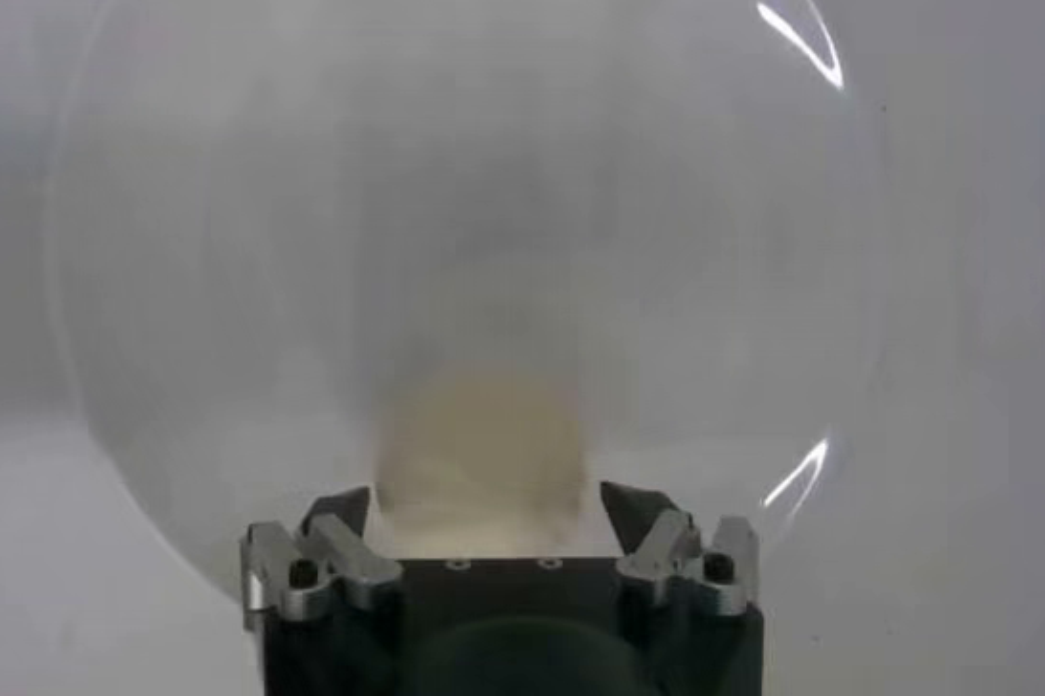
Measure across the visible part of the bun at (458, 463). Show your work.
Actual span: about 8.4 cm
Endpoints: (377, 463), (586, 463)
Span in pixels = 586 - 377 = 209 px
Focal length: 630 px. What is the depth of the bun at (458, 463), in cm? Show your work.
Distance from the camera = focal length * actual span / span in pixels = 630 * 8.4 / 209 = 25.3 cm
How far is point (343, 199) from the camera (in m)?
0.230
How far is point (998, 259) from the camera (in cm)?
30.2
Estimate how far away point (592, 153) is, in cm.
24.9
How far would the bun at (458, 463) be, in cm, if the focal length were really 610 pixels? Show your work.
Distance from the camera = focal length * actual span / span in pixels = 610 * 8.4 / 209 = 24.5 cm
